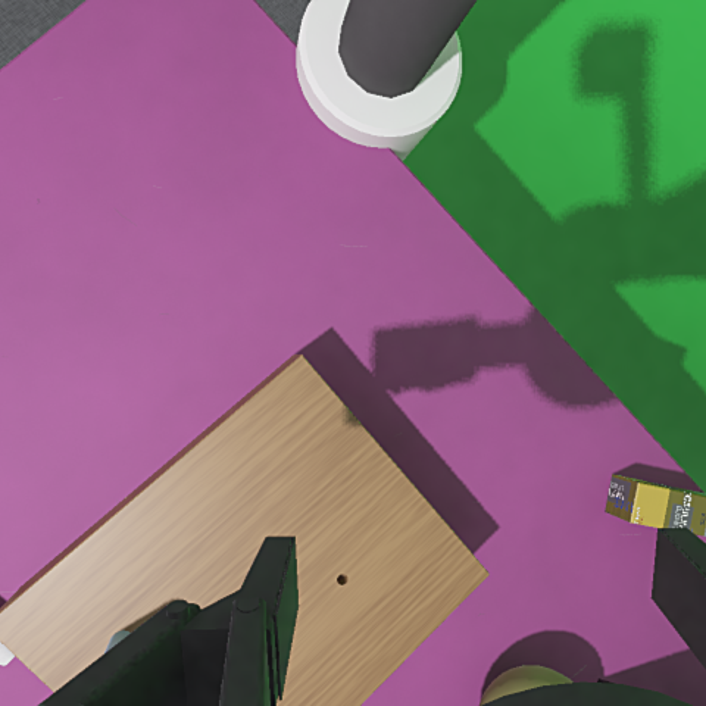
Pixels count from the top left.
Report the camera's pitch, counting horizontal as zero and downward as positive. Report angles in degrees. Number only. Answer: 79
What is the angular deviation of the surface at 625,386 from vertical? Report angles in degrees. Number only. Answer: 0
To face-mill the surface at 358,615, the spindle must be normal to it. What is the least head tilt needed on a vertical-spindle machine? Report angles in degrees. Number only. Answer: 0
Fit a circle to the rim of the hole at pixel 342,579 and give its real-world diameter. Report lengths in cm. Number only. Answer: 0.5
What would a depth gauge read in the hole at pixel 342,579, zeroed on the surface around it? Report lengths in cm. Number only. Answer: 0.7
